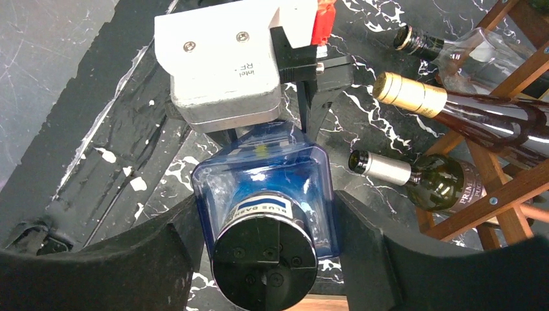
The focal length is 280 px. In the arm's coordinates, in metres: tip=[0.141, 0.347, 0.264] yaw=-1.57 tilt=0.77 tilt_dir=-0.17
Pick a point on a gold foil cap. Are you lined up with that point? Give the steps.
Gold foil cap: pixel (401, 92)
Spot straight below the gripper: (271, 194)
Error right in the picture ≈ 0.140 m
Error up in the picture ≈ 0.067 m
Picture right, in the arm's axes = (cos(yaw), sin(yaw)) = (cos(-1.57), sin(-1.57)) = (0.001, -1.000)
Picture up, in the arm's axes = (-sin(yaw), cos(yaw)) = (1.000, 0.001)
Move = error right × picture right + error up × picture up = 0.140 × (0.001, -1.000) + 0.067 × (1.000, 0.001) = (0.067, -0.140) m
Goal = tip + move = (0.141, 0.347) + (0.067, -0.140) = (0.208, 0.207) m
Distance to move = √(0.067² + (-0.140)²) = 0.155 m
Lined up (within 0.02 m)? 0.155 ≥ 0.02, so no
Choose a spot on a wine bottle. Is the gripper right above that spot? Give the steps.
Wine bottle: pixel (477, 59)
Spot straight below the gripper: (271, 194)
Error right in the picture ≈ 0.267 m
Error up in the picture ≈ 0.111 m
Picture right, in the arm's axes = (cos(yaw), sin(yaw)) = (cos(-1.57), sin(-1.57)) = (0.001, -1.000)
Picture up, in the arm's axes = (-sin(yaw), cos(yaw)) = (1.000, 0.001)
Move = error right × picture right + error up × picture up = 0.267 × (0.001, -1.000) + 0.111 × (1.000, 0.001) = (0.111, -0.267) m
Goal = tip + move = (0.141, 0.347) + (0.111, -0.267) = (0.252, 0.080) m
Distance to move = √(0.111² + (-0.267)²) = 0.289 m
Lined up (within 0.02 m)? 0.289 ≥ 0.02, so no
